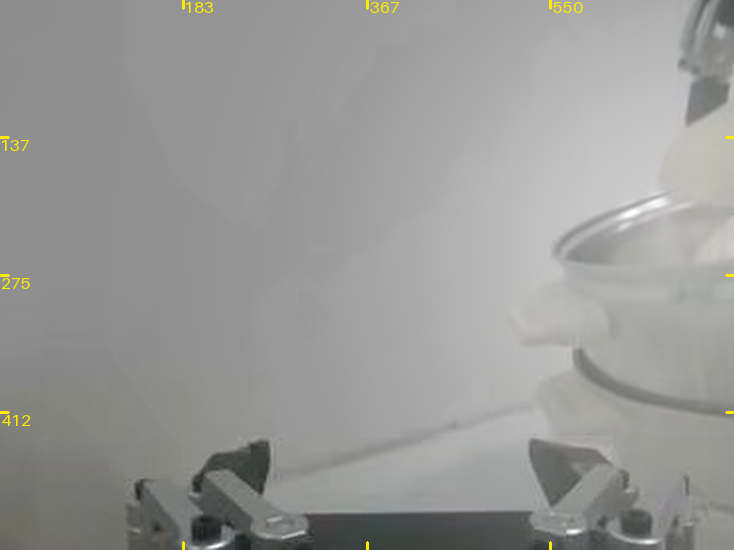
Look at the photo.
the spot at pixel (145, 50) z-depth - 658 millimeters
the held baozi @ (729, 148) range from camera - 361 millimeters
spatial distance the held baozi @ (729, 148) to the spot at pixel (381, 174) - 383 millimeters
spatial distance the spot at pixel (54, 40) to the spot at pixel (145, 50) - 90 millimeters
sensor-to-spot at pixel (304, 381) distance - 737 millimeters
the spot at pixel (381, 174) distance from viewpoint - 694 millimeters
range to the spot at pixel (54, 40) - 651 millimeters
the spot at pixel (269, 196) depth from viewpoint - 692 millimeters
